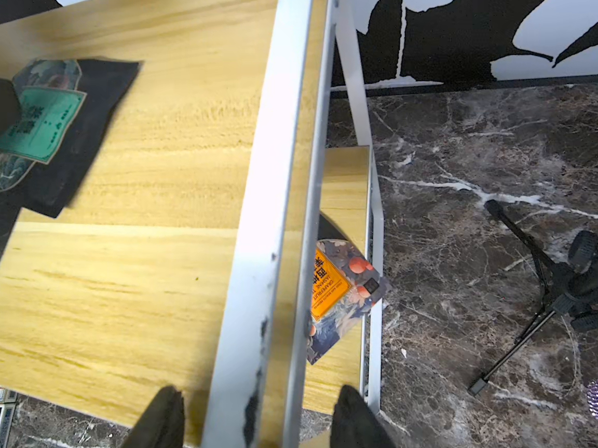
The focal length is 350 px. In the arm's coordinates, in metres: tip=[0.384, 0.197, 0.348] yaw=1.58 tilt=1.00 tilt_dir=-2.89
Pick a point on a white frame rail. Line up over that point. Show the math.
White frame rail: pixel (275, 149)
Spot straight below the gripper: (254, 398)
Gap right in the image ≈ 0.016 m
Gap up in the image ≈ 0.054 m
Image right, in the arm's axes = (cos(yaw), sin(yaw)) = (cos(1.58), sin(1.58)) = (-0.009, 1.000)
Image up, in the arm's axes = (-sin(yaw), cos(yaw)) = (-1.000, -0.009)
Move = gap right × image right + gap up × image up = 0.016 × (-0.009, 1.000) + 0.054 × (-1.000, -0.009) = (-0.054, 0.016) m
New position = tip + move = (0.384, 0.197) + (-0.054, 0.016) = (0.330, 0.213) m
Distance to move = √((-0.054)² + 0.016²) = 0.056 m
Lined up before the move (within 0.02 m)? 0.056 ≥ 0.02, so no
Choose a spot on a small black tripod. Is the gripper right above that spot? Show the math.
Small black tripod: pixel (556, 278)
Spot straight below the gripper: (254, 398)
Gap right in the image ≈ 0.179 m
Gap up in the image ≈ 0.088 m
Image right, in the arm's axes = (cos(yaw), sin(yaw)) = (cos(1.58), sin(1.58)) = (-0.009, 1.000)
Image up, in the arm's axes = (-sin(yaw), cos(yaw)) = (-1.000, -0.009)
Move = gap right × image right + gap up × image up = 0.179 × (-0.009, 1.000) + 0.088 × (-1.000, -0.009) = (-0.090, 0.178) m
New position = tip + move = (0.384, 0.197) + (-0.090, 0.178) = (0.294, 0.375) m
Distance to move = √((-0.090)² + 0.178²) = 0.199 m
Lined up (within 0.02 m)? 0.199 ≥ 0.02, so no
